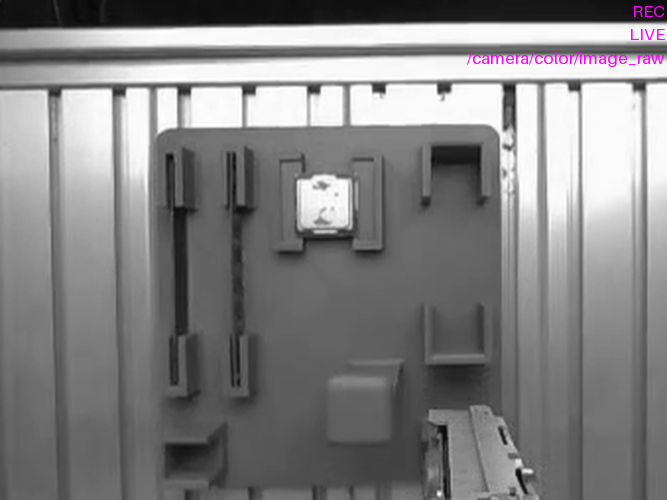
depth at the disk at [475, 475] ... 181 millimetres.
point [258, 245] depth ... 478 millimetres.
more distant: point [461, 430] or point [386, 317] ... Point [386, 317].
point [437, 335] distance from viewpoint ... 463 millimetres.
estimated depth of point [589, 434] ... 460 millimetres.
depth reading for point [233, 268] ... 472 millimetres.
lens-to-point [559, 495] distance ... 460 millimetres.
